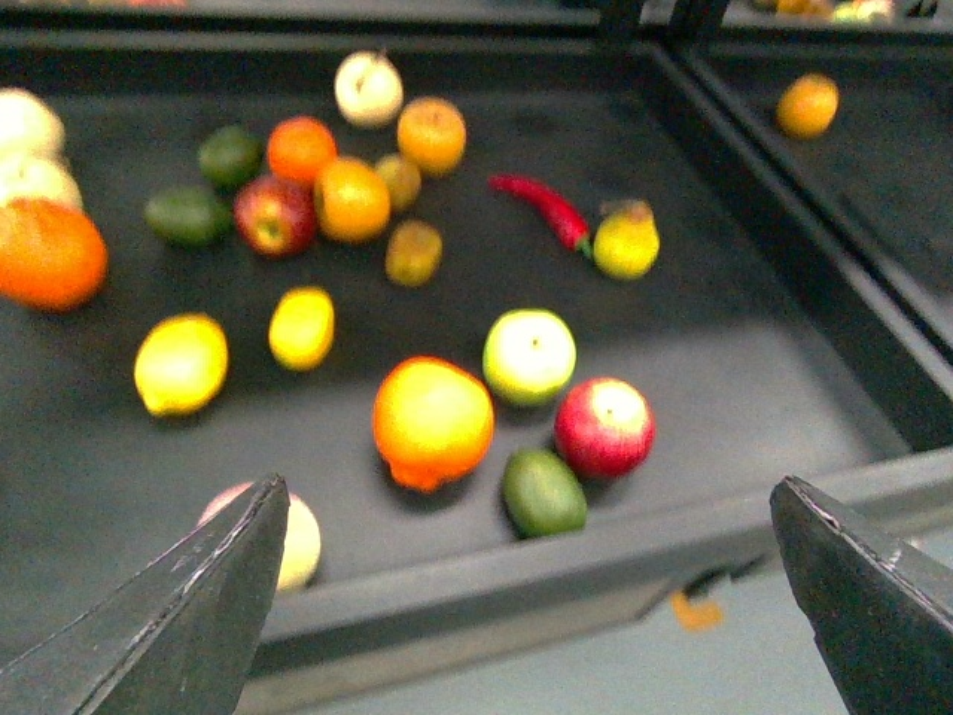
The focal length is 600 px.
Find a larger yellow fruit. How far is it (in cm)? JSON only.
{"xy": [180, 364], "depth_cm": 47.1}
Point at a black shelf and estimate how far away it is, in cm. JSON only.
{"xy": [715, 358], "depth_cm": 62.6}
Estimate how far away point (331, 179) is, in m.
0.616
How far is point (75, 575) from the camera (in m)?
0.414
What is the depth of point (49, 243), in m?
0.502
